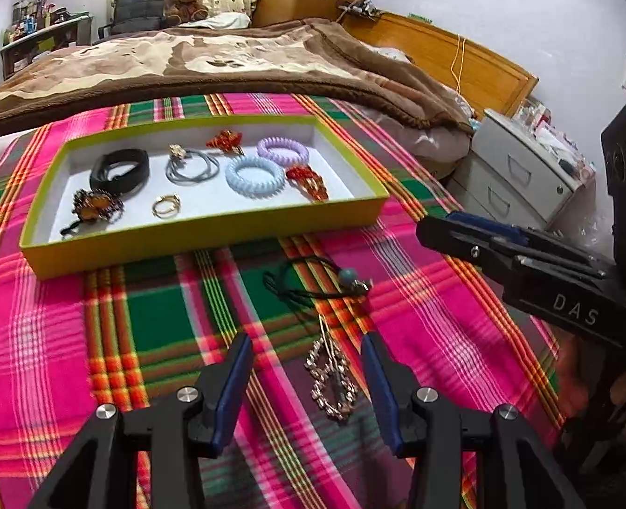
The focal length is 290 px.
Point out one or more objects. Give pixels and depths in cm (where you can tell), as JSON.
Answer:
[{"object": "brown blanket", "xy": [217, 65], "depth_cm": 72.5}, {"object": "silver chain", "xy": [331, 378]}, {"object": "yellow-green tray", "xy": [198, 233], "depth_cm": 17.0}, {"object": "grey hair tie", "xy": [194, 166]}, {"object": "gold ring", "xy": [167, 204]}, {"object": "black band", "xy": [121, 170]}]

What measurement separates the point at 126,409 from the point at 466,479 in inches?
7.93

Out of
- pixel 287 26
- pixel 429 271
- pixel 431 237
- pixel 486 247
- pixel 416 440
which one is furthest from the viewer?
pixel 287 26

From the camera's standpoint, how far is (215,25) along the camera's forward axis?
61.88 inches

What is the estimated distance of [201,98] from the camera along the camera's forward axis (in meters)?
0.354

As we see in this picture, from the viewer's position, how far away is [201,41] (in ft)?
3.467

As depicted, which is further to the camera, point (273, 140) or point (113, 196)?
point (273, 140)

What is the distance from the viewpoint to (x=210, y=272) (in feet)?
0.581

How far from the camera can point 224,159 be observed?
0.260 meters

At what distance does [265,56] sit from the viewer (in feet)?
3.070

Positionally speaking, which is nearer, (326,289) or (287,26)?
(326,289)

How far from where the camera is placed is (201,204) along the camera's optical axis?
0.212 m

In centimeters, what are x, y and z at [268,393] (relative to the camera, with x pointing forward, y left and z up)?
(13.7, 2.3, -7.3)

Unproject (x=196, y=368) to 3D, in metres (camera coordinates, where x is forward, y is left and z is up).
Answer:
(0.135, 0.062, -0.060)

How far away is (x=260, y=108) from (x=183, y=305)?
317mm

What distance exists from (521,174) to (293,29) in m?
1.559

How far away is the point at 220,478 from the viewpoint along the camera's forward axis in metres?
0.100

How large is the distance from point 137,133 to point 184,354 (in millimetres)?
221
